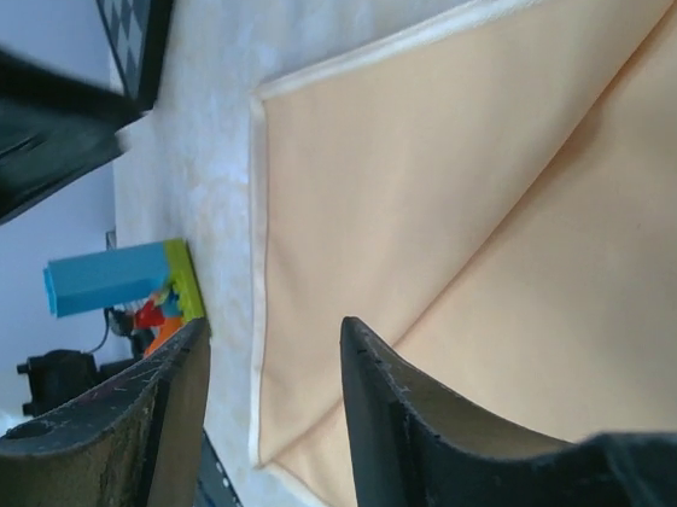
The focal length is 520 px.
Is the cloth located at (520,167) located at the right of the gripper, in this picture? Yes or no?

yes

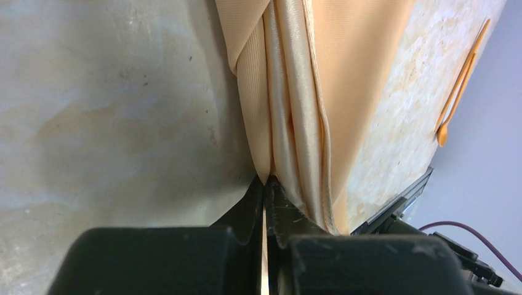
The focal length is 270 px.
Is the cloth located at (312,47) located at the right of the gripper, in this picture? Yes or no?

yes

